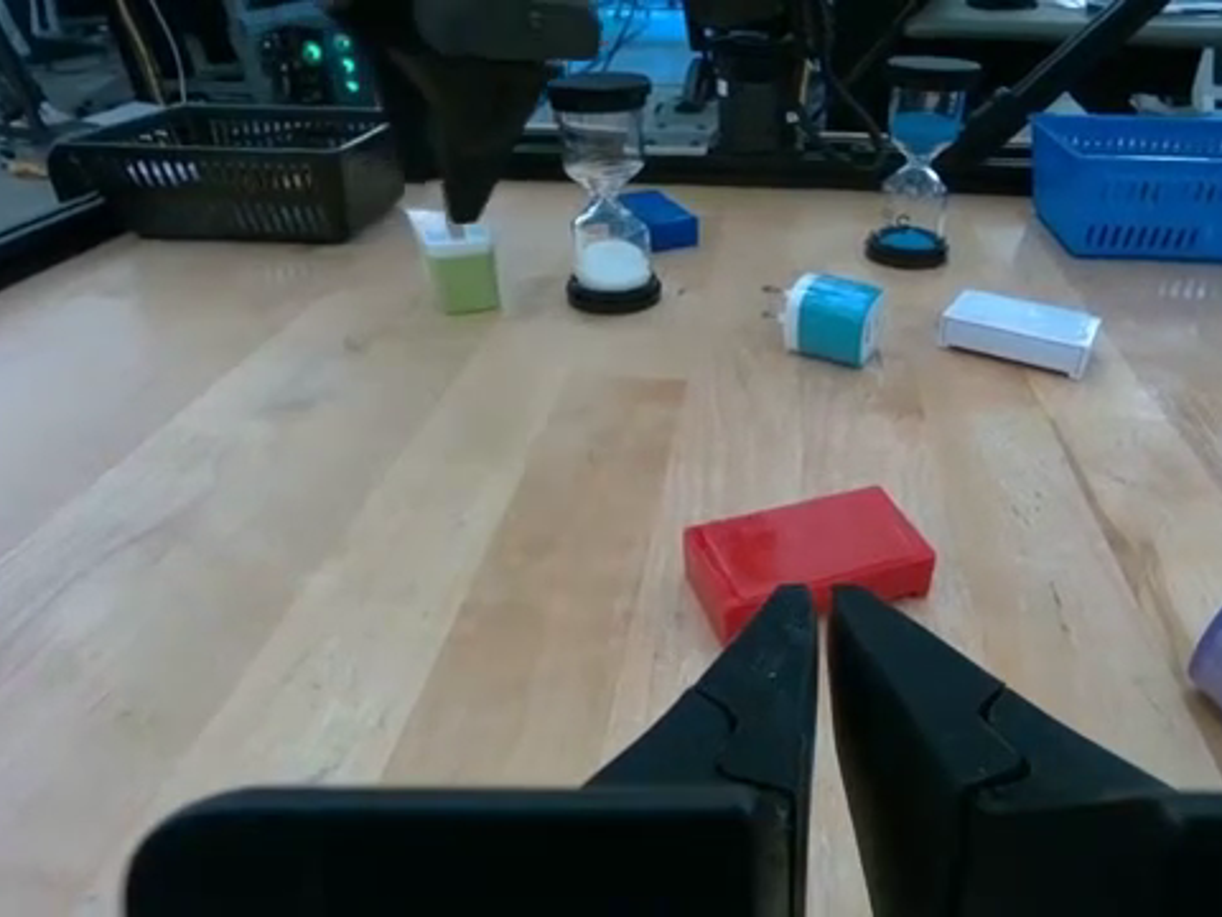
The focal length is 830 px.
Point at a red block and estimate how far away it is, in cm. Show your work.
Position in the image: (836, 538)
Endpoints: (692, 589), (917, 533)
Size in the image = √((917 - 692)² + (589 - 533)²) = 232 px
True size ≈ 6.4 cm
Depth = focal length · true size / size in the image = 830 · 6.4 / 232 = 22.9 cm
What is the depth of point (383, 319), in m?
0.380
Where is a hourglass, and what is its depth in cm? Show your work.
Position in the image: (930, 80)
Endpoints: (910, 269), (934, 56)
Size in the image = √((934 - 910)² + (269 - 56)²) = 214 px
True size ≈ 10.3 cm
Depth = focal length · true size / size in the image = 830 · 10.3 / 214 = 39.9 cm
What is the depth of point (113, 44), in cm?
360.4
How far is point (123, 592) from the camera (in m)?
0.227
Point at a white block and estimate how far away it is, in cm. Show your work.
Position in the image: (1027, 332)
Endpoints: (946, 312), (1092, 349)
Size in the image = √((1092 - 946)² + (349 - 312)²) = 151 px
True size ≈ 6.0 cm
Depth = focal length · true size / size in the image = 830 · 6.0 / 151 = 33.0 cm
